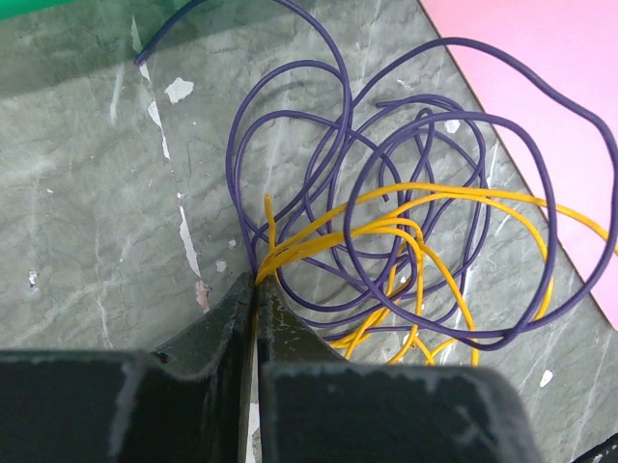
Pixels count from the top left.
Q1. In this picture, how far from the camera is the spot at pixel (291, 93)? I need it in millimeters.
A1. 145 millimeters

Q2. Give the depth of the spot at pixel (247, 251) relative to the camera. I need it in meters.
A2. 0.148 meters

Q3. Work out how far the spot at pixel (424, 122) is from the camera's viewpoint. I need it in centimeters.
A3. 14.1 centimeters

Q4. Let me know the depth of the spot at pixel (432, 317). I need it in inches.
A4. 7.7 inches

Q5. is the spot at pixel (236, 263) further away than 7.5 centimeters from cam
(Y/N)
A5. Y

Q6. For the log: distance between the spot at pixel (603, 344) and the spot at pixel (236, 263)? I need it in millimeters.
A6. 238 millimeters

